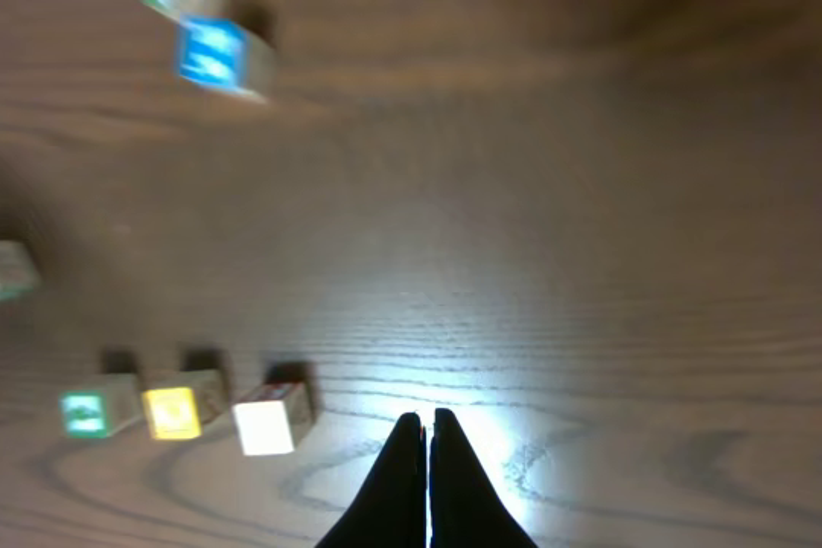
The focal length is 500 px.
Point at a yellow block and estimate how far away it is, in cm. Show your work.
Position in the image: (171, 402)
Edges: (167, 388), (178, 439)
Size in pixels = sqrt((178 - 167)**2 + (439 - 388)**2) = 52 px
Physical size ~ 3.1 cm
Depth = focal length * physical size / size in pixels = 500 * 3.1 / 52 = 29.8 cm
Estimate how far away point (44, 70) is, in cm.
30.1
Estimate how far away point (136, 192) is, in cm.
30.1
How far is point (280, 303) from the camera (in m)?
0.29
